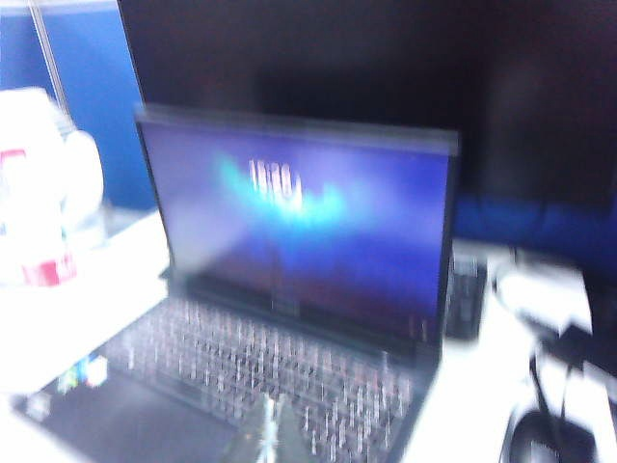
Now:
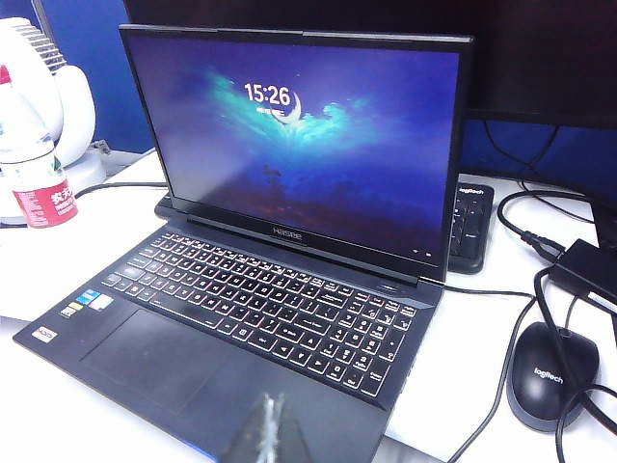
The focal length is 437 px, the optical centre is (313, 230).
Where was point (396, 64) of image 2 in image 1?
[390, 160]
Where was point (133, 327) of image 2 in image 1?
[127, 407]
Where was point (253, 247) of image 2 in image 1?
[250, 322]
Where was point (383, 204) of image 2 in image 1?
[379, 285]
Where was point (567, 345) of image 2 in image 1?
[564, 437]
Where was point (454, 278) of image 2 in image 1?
[451, 356]
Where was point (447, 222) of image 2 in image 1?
[442, 301]
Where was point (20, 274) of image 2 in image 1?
[17, 344]
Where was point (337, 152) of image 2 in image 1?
[335, 235]
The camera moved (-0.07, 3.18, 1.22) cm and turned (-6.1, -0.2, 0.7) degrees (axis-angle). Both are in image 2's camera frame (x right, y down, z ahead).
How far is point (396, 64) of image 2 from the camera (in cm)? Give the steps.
Match in image 1: (390, 160)
Lens distortion: small
Without the rotation = (390, 160) rotated by (6.1, 0.2, -0.7) degrees = (392, 110)
Parallax in y = 110 - 64 = 46 px
Pixels from centre = 110 - 230 = -120 px
Depth = (focal length · move down - pixels from centre · move ahead) / parallax = (437 · 3.18 - (-120) · 1.22) / 46 = (1389.66 - (-146.4)) / 46 = 1536.06 / 46 = 33.4 cm
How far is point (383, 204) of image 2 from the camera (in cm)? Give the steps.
Match in image 1: (379, 285)
Lens distortion: small
Without the rotation = (379, 285) rotated by (6.1, 0.2, -0.7) degrees = (380, 237)
Parallax in y = 237 - 204 = 33 px
Pixels from centre = 237 - 230 = 7 px
Depth = (focal length · move down - pixels from centre · move ahead) / parallax = (437 · 3.18 - 7 · 1.22) / 33 = (1389.66 - 8.54) / 33 = 1381.12 / 33 = 41.9 cm
